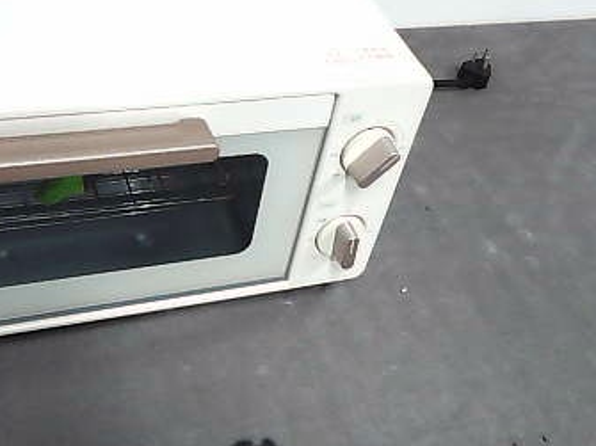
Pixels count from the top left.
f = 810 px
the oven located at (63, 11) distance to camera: 47.6 cm
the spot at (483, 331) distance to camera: 64.2 cm
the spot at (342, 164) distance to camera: 51.9 cm
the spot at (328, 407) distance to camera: 56.0 cm
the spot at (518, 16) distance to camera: 103.0 cm
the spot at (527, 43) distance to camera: 99.3 cm
